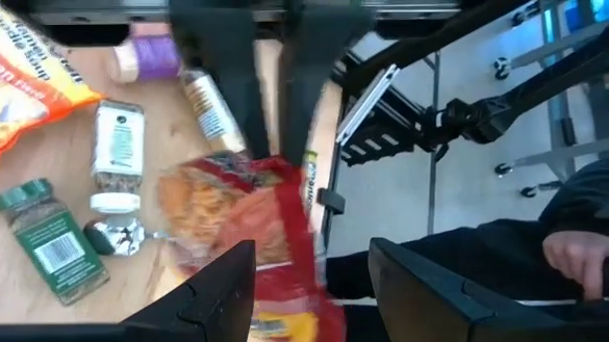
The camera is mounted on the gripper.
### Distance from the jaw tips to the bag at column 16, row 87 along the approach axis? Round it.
0.20 meters

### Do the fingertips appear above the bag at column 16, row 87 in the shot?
no

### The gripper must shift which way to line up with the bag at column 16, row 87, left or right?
left

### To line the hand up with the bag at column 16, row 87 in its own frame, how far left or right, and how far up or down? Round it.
left: 0.24 meters, up: 0.04 meters

